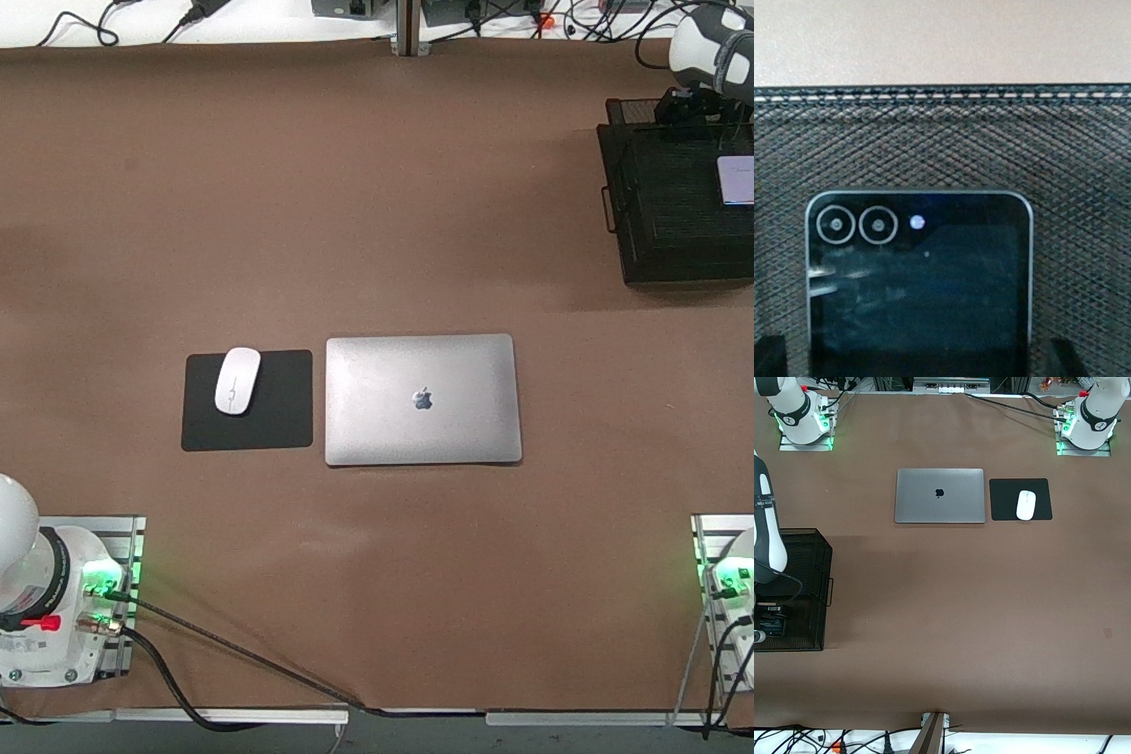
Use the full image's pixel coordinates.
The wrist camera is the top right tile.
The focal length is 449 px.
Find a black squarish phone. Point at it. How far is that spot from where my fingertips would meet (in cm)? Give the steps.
Where the fingertips would meet: at (920, 350), depth ≈ 16.4 cm
Black squarish phone: at (919, 311), depth ≈ 14.4 cm
Forward = object depth - fingertip depth = 14.4 - 16.4 = -2.0 cm
Right of the fingertips ≈ 0.1 cm
Down from the fingertips ≈ -2.0 cm
Straight-line distance = √(forward² + right² + down²) = √((-2.0)² + 0.1² + (-2.0)²) = 2.8 cm
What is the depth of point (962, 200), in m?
0.14
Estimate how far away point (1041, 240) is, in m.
0.23
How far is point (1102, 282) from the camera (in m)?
0.23
